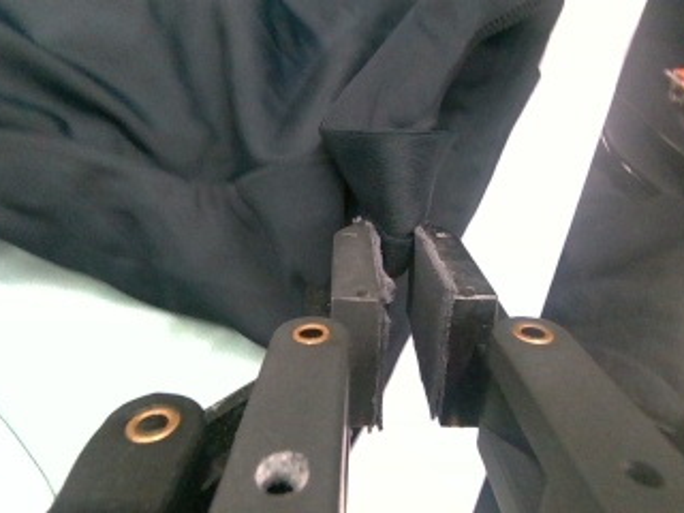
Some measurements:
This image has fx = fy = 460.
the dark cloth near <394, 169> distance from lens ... 106 millimeters
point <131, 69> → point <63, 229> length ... 38 millimeters
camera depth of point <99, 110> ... 98 millimeters
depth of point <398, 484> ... 133 millimeters
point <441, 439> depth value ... 142 millimeters
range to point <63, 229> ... 95 millimeters
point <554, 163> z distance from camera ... 214 millimeters
